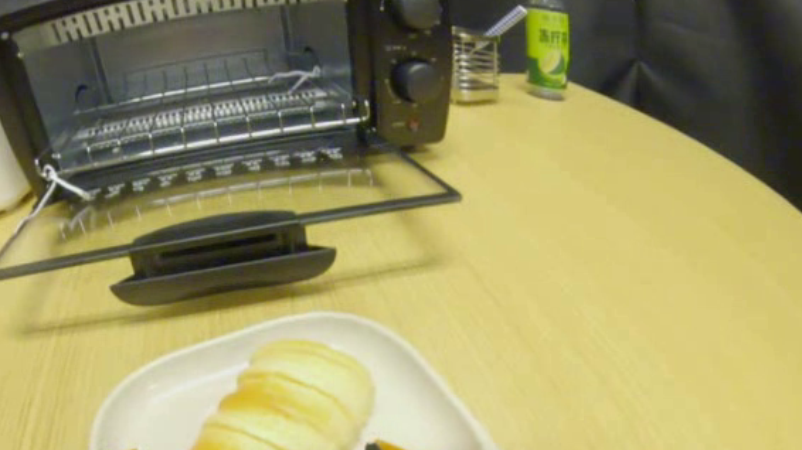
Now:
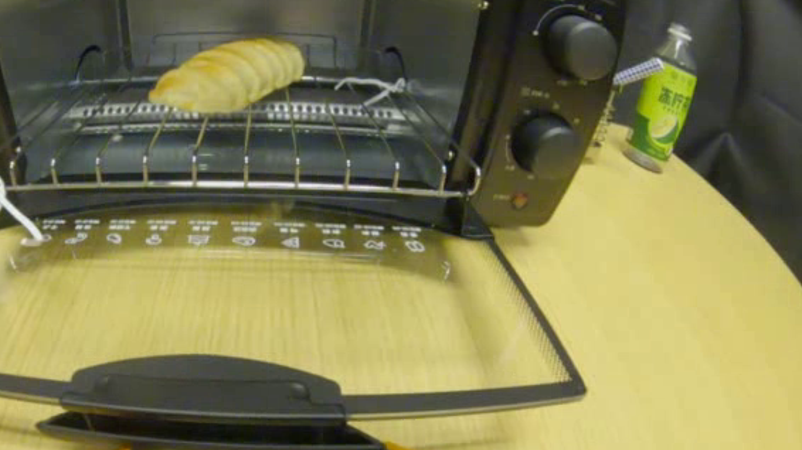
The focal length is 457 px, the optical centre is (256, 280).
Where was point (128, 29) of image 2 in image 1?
[103, 71]
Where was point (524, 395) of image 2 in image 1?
[420, 202]
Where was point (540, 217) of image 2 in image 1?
[435, 134]
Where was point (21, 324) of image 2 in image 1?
[85, 261]
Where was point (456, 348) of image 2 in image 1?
[389, 217]
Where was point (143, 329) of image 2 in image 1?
hidden
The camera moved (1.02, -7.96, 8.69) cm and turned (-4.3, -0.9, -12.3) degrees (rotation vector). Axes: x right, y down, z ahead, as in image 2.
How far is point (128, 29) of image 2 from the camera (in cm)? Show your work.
In image 1: (103, 71)
Lens distortion: too large to triangulate
Estimated depth ≈ 32.5 cm
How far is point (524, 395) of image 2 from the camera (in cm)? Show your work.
In image 1: (420, 202)
Lens distortion: too large to triangulate
Estimated depth ≈ 11.5 cm
